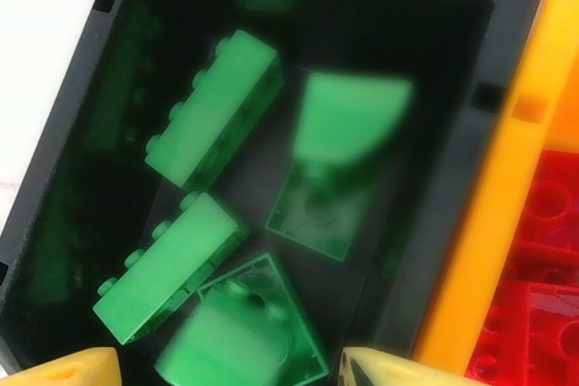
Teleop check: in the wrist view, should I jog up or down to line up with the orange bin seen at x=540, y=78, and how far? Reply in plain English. Aligning the fingers with the orange bin seen at x=540, y=78, as seen in the wrist camera, takes a vertical move of 4.9 cm up.
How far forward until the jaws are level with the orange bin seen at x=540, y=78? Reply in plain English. The forward distance from the fingertips along the tool axis to the orange bin seen at x=540, y=78 is 4.4 cm.
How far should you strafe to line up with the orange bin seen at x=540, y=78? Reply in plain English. The lateral shift required before the jaws line up with the orange bin seen at x=540, y=78 is 7.5 cm right.
